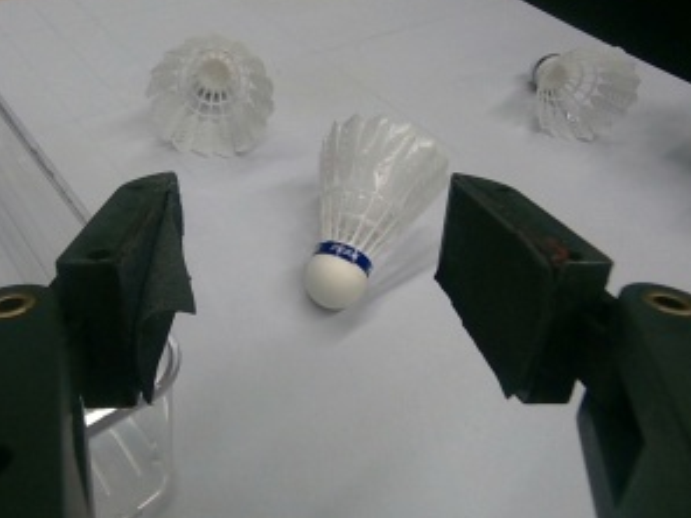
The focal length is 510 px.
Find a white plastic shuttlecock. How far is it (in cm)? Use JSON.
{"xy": [384, 164], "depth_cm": 21.3}
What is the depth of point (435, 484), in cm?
17.6
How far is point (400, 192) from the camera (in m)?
0.214
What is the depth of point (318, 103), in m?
0.327
